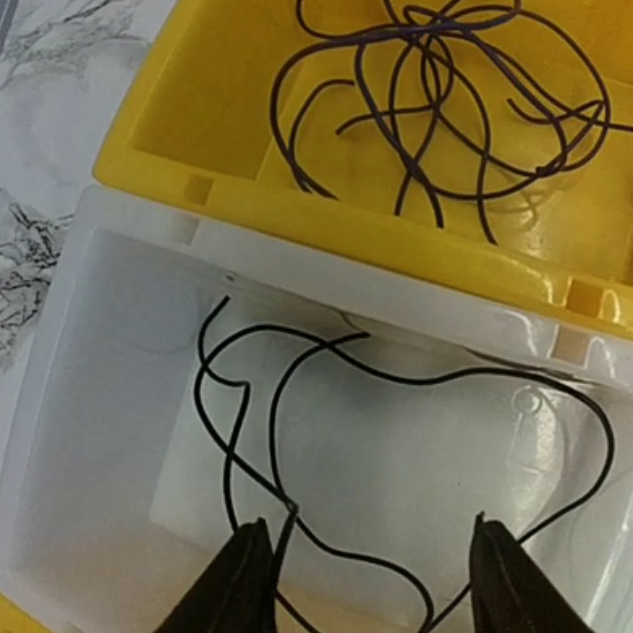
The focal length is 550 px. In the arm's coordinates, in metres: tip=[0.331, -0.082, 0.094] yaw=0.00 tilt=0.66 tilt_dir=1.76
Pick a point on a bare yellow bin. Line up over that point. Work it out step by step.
Bare yellow bin: at (599, 246)
Where the gripper would land: (408, 473)
Gap right in the picture ≈ 0.071 m
Gap up in the picture ≈ 0.076 m
Picture right, in the arm's axes = (cos(yaw), sin(yaw)) = (cos(0.00), sin(0.00)) = (1.000, 0.000)
Picture up, in the arm's axes = (-sin(yaw), cos(yaw)) = (0.000, 1.000)
Move = gap right × picture right + gap up × picture up = 0.071 × (1.000, 0.000) + 0.076 × (0.000, 1.000) = (0.071, 0.076) m
New position = tip + move = (0.331, -0.082) + (0.071, 0.076) = (0.402, -0.006) m
Distance to move = √(0.071² + 0.076²) = 0.104 m
Lined up before the move (within 0.02 m)? 0.104 ≥ 0.02, so no
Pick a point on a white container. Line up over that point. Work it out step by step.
White container: at (109, 522)
Where the gripper would land: (408, 473)
Gap right in the picture ≈ -0.095 m
Gap up in the picture ≈ -0.017 m
Picture right, in the arm's axes = (cos(yaw), sin(yaw)) = (cos(0.00), sin(0.00)) = (1.000, 0.000)
Picture up, in the arm's axes = (-sin(yaw), cos(yaw)) = (0.000, 1.000)
Move = gap right × picture right + gap up × picture up = -0.095 × (1.000, 0.000) + (-0.017) × (0.000, 1.000) = (-0.095, -0.017) m
New position = tip + move = (0.331, -0.082) + (-0.095, -0.017) = (0.236, -0.099) m
Distance to move = √((-0.095)² + (-0.017)²) = 0.097 m
Lined up before the move (within 0.02 m)? 0.097 ≥ 0.02, so no
